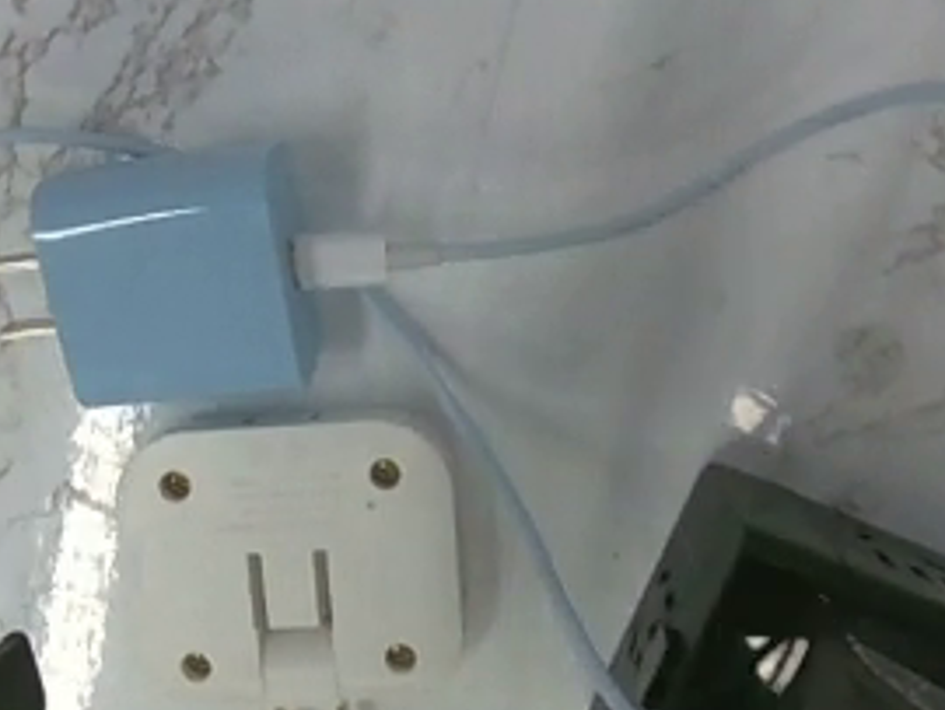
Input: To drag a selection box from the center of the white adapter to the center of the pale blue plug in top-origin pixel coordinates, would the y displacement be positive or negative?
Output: negative
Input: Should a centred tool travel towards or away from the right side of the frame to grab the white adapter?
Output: away from
